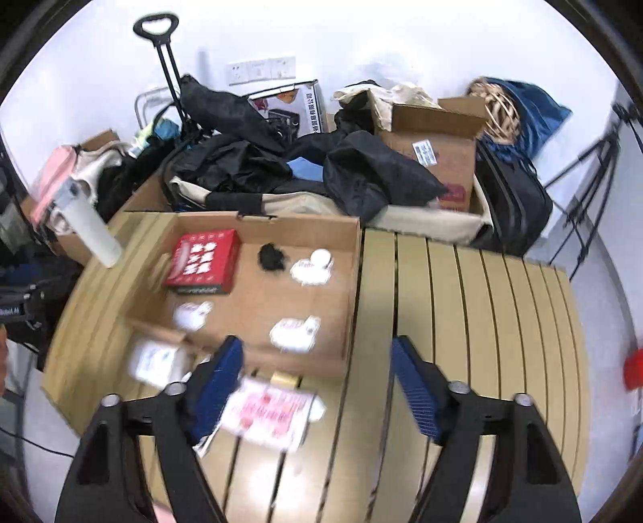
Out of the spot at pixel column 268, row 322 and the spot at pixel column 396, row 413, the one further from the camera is the spot at pixel column 268, row 322.
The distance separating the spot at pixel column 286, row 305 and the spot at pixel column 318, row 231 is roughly 12cm.
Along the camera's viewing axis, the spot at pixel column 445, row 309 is 34cm out.
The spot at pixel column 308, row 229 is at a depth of 37cm.
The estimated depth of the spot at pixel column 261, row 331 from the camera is 33cm.
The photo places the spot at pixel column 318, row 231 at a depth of 37cm.
